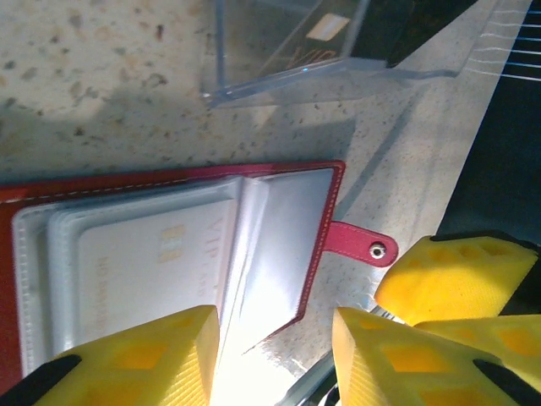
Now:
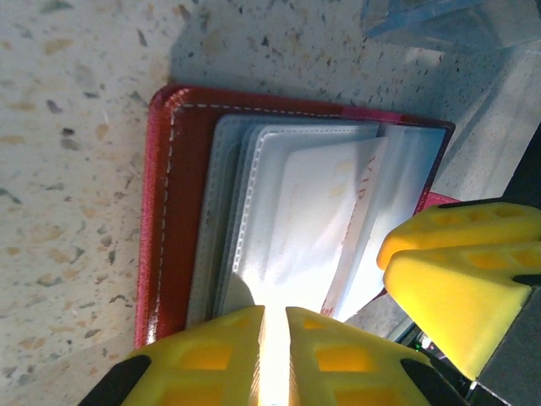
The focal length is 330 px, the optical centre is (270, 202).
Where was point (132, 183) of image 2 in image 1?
out of view
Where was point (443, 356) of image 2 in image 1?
hidden
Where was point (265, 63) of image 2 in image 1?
[83, 149]
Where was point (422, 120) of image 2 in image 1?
[302, 164]
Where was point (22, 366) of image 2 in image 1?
out of view
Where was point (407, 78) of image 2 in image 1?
[276, 130]
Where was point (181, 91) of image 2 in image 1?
out of view
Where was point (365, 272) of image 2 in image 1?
[263, 305]
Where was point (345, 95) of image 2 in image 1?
[197, 157]
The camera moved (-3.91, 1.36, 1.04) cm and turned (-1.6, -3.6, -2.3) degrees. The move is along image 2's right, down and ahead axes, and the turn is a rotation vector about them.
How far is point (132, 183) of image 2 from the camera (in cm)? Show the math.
In image 1: out of view, so can't triangulate
Estimated depth: about 6.2 cm
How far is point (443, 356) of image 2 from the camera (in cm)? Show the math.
In image 1: hidden, so can't triangulate
Estimated depth: about 38.9 cm
